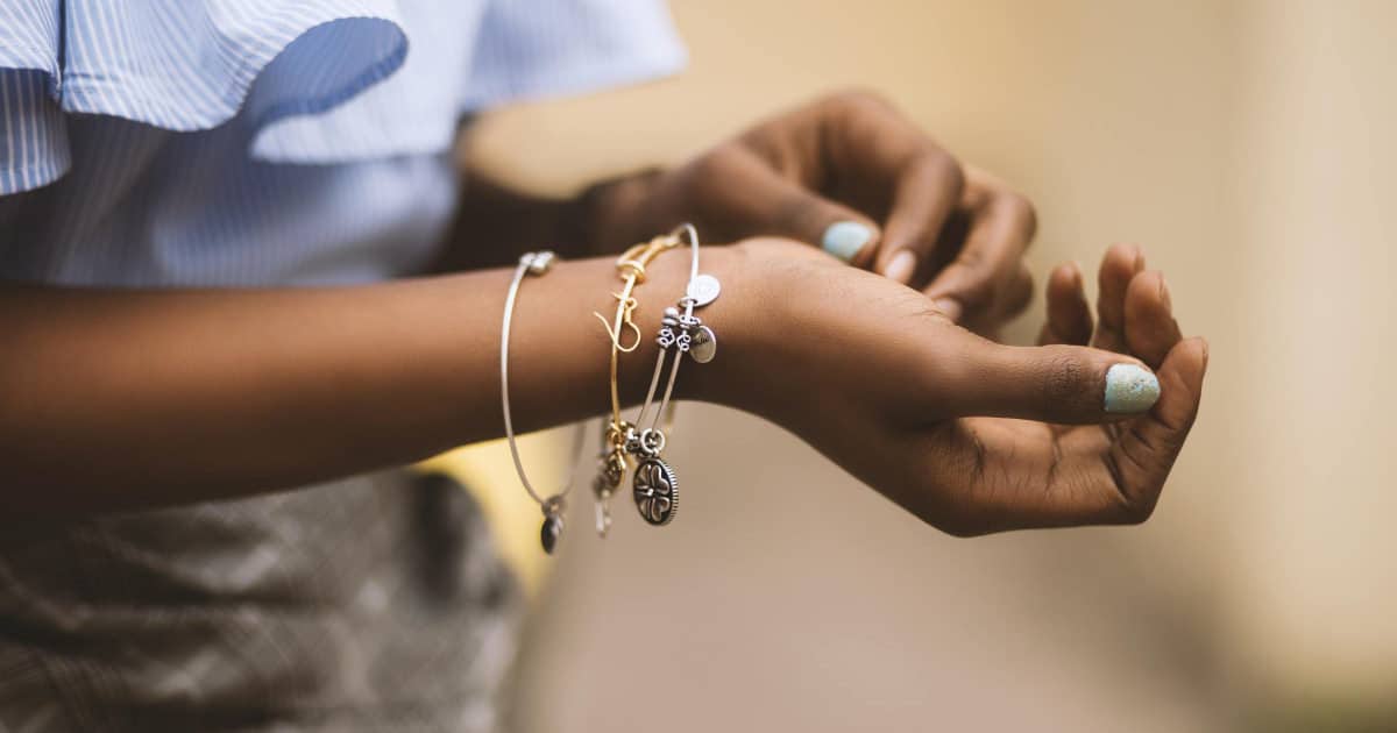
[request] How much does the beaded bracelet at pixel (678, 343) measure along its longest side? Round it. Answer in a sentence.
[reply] It's about 9 cm long.
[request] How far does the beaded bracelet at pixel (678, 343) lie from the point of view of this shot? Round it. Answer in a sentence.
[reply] It's 38 cm away.
